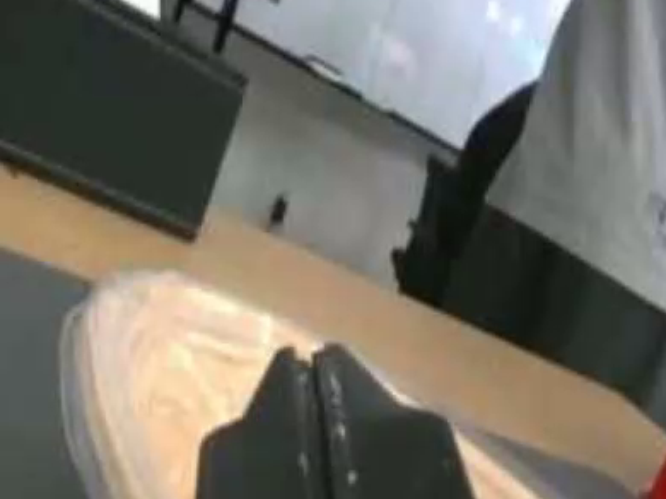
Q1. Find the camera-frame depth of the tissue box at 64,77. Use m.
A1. 0.502 meters.

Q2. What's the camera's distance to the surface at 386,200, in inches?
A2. 122.8 inches.

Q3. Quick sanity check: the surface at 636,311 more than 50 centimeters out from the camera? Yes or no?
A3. Yes.

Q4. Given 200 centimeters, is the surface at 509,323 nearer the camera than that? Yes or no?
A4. Yes.

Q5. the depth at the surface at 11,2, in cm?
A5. 47.3 centimeters.

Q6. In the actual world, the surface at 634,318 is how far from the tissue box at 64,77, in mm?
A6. 824 millimeters.

